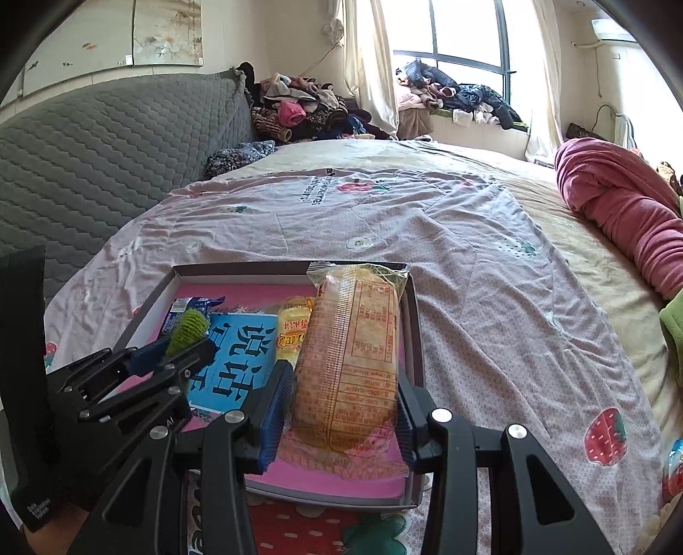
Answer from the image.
The depth of the tray at (x=239, y=270) is 30.2 cm.
The long orange biscuit pack at (x=350, y=359) has a depth from the camera of 9.6 cm.
From the lens, point (x=211, y=102) is about 90.6 cm away.
Point (x=359, y=88) sits 169.4 cm from the camera.
Point (x=307, y=176) sits deeper in the scene than point (x=385, y=239), by 27.4 cm.
